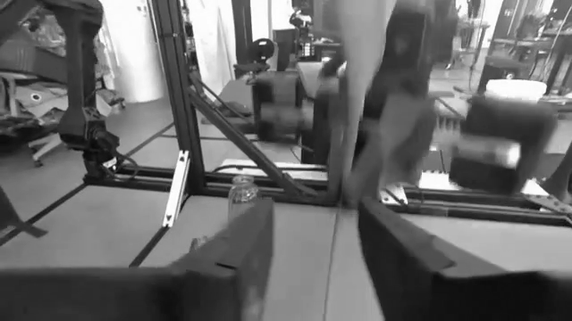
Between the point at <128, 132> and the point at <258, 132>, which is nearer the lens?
point at <258, 132>
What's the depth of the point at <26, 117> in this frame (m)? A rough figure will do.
2.6
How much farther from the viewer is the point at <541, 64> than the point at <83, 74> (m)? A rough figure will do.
3.1
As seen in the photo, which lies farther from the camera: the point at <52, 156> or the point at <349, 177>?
point at <52, 156>
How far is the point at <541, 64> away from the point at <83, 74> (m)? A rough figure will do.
4.9
